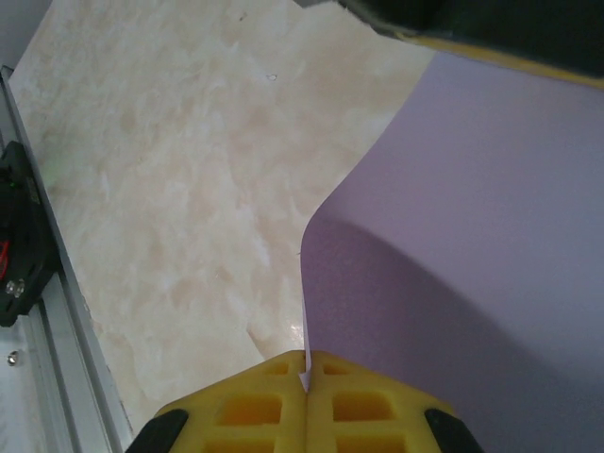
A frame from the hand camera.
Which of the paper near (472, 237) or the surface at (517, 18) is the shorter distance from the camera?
the surface at (517, 18)
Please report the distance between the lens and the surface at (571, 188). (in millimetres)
around 102 mm
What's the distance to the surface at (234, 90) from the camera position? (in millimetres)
around 202 mm
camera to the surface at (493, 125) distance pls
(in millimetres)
around 119 mm
